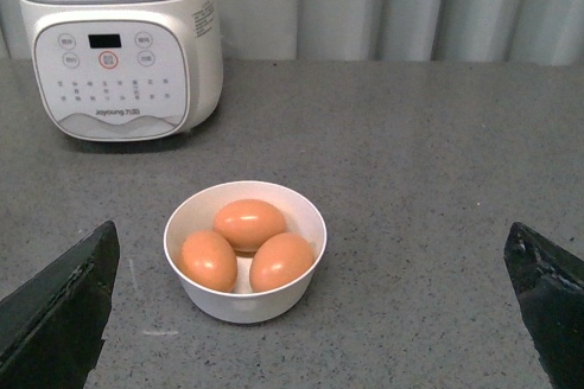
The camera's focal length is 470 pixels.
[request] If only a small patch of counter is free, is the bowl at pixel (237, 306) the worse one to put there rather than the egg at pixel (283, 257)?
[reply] yes
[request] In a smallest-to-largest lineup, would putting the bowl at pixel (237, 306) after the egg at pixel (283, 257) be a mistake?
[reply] no
